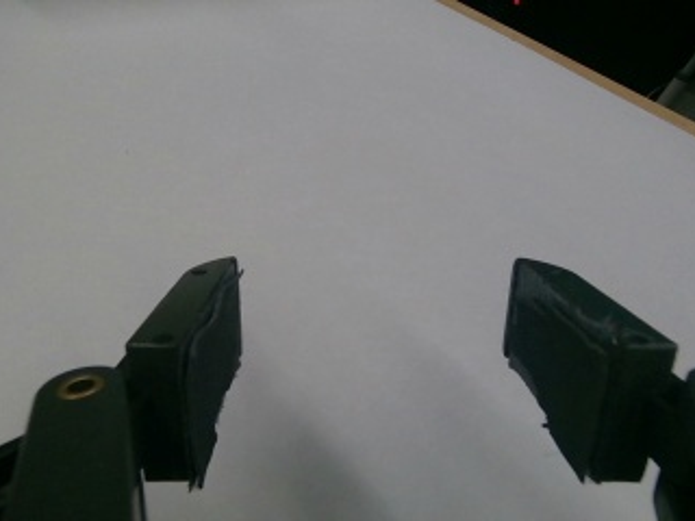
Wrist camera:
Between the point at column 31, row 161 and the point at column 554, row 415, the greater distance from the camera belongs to the point at column 31, row 161.
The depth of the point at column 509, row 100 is 32 cm.
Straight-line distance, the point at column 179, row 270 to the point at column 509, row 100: 26 cm.
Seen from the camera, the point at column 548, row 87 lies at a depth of 36 cm.
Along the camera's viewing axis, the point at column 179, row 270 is 16 cm out.
